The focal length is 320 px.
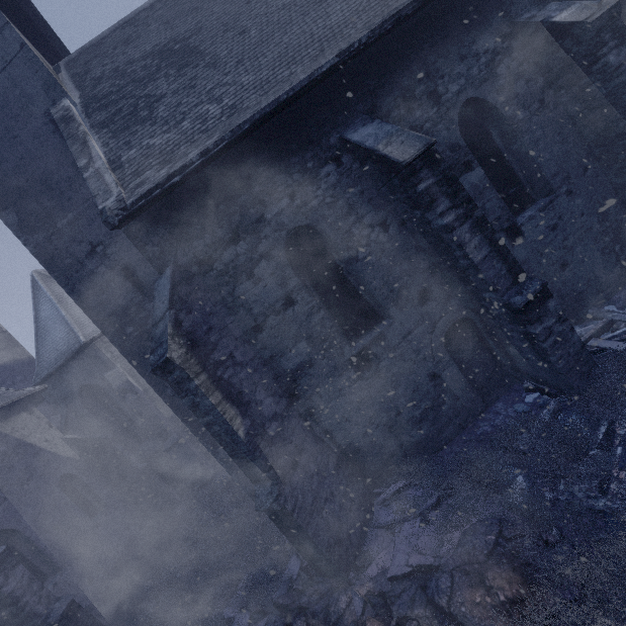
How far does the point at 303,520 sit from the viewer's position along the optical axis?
5.16 m

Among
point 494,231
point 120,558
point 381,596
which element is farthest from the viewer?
point 120,558

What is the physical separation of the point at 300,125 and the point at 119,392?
11.8m

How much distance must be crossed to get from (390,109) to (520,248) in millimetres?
3866

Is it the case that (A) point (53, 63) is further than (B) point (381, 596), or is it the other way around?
(A) point (53, 63)

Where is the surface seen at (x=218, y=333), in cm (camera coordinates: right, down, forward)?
(-164, 35, 561)

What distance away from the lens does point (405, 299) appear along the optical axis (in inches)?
255

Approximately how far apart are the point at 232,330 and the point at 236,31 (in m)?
6.75

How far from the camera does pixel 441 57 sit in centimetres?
631

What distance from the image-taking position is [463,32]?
20.8ft

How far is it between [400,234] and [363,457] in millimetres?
4513

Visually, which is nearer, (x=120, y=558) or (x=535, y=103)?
(x=535, y=103)

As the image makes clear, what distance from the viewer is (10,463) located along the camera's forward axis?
10.2 m

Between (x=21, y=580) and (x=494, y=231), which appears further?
(x=21, y=580)

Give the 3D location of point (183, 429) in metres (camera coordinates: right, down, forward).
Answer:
(-5.67, 5.09, 14.14)

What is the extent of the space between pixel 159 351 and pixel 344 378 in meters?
3.37

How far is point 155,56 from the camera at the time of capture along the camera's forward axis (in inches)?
301

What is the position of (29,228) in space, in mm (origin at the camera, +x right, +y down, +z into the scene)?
(-6662, -1999, 7518)

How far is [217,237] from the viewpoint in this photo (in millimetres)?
5841

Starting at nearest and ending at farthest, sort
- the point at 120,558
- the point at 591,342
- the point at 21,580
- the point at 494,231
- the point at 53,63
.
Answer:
the point at 494,231
the point at 591,342
the point at 21,580
the point at 53,63
the point at 120,558

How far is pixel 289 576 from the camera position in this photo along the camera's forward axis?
6055 mm

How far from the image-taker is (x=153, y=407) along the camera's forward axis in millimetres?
13394

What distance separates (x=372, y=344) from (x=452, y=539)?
327 cm
